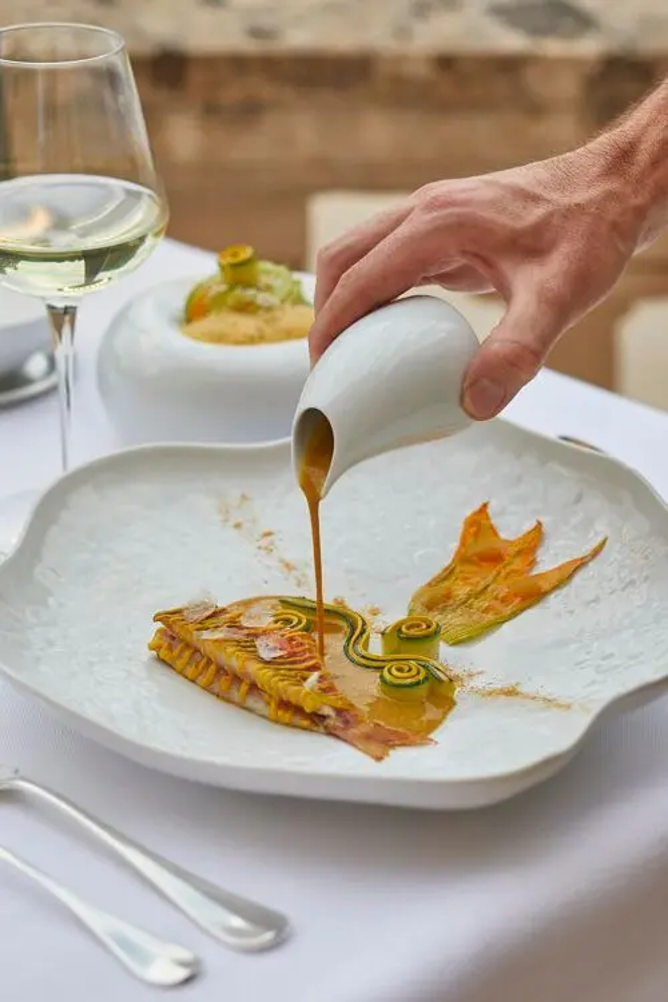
Does the white ceramic pitcher surpass 94 millimeters in width?
1: Yes
2: No

2: No

will need to grip the glass stem, how wide is it

7 millimeters.

